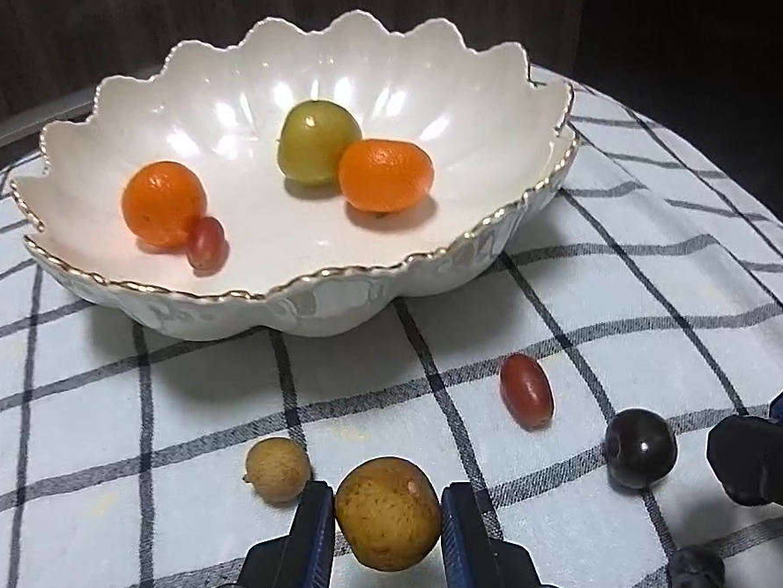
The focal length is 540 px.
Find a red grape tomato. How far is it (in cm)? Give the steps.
Position in the image: (526, 389)
Endpoints: (515, 352), (536, 430)
Span in pixels = √((536 − 515)² + (430 − 352)²) = 81 px
True span ≈ 3.1 cm
Depth = focal length × true span / span in pixels = 540 × 3.1 / 81 = 20.7 cm
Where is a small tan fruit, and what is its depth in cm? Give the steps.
Position in the image: (276, 469)
Endpoints: (257, 497), (296, 440)
Span in pixels = √((296 − 257)² + (497 − 440)²) = 69 px
True span ≈ 2.3 cm
Depth = focal length × true span / span in pixels = 540 × 2.3 / 69 = 18.0 cm
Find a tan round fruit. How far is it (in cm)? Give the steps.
Position in the image: (388, 514)
Endpoints: (364, 463), (415, 565)
Span in pixels = √((415 − 364)² + (565 − 463)²) = 114 px
True span ≈ 2.5 cm
Depth = focal length × true span / span in pixels = 540 × 2.5 / 114 = 11.8 cm
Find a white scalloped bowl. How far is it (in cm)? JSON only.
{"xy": [324, 298], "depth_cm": 16.6}
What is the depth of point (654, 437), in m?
0.168
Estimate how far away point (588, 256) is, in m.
0.253
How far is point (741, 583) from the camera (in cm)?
15.0
